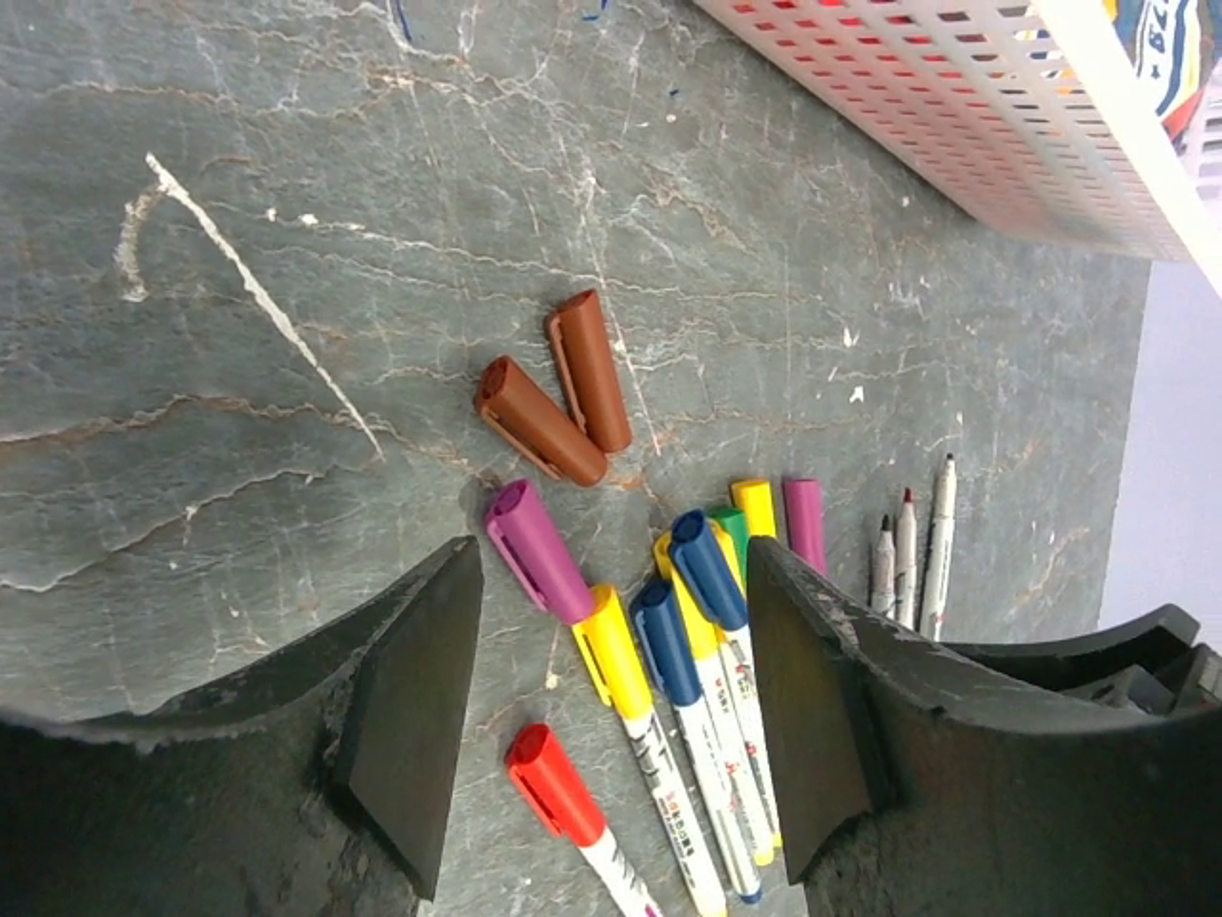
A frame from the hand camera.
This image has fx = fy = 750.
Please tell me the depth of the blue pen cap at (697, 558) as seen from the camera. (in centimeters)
20.7 cm

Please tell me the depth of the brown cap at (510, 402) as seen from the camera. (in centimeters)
17.0 cm

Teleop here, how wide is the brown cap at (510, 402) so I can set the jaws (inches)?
0.6 in

